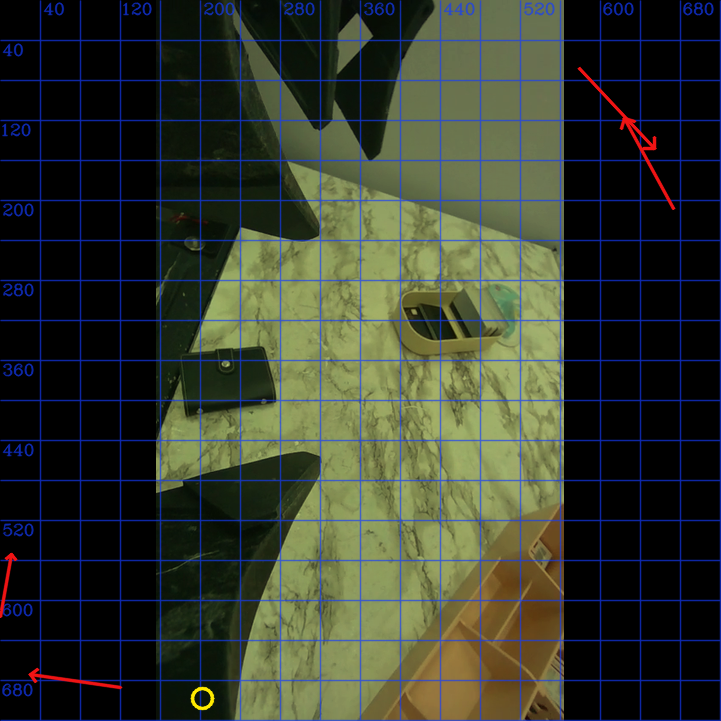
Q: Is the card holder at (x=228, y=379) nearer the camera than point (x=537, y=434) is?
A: Yes
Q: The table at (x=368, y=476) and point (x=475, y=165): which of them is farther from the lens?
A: point (x=475, y=165)
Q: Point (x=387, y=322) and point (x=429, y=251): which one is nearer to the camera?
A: point (x=387, y=322)
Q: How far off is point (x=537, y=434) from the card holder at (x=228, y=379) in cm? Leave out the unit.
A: 45.8
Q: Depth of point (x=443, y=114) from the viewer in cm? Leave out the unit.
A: 72.2
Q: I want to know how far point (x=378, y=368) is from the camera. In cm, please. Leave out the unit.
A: 54.2
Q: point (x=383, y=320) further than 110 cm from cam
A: No
